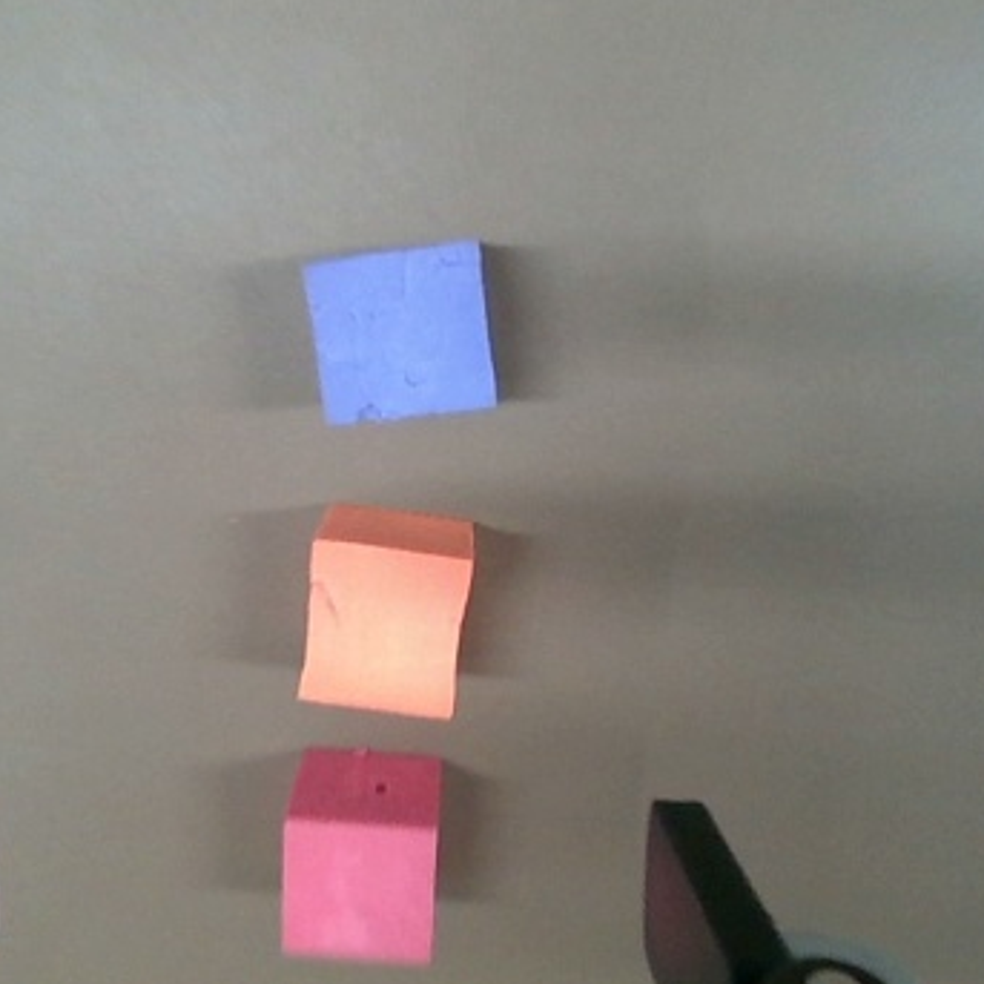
(1) open gripper how much for the red-pink block at pixel (360, 850) (millimeters)?
Solution: About 60 mm.
(2) How far away from the viewer does the purple-blue block at pixel (397, 331) sit (millimeters)?
Solution: About 389 mm.
(3) What is the distance between the camera and the red-pink block at pixel (360, 850) (millimeters)?
Solution: About 431 mm.
(4) Report the depth value at the orange block at pixel (388, 612). (in millimeters)
Solution: About 410 mm.
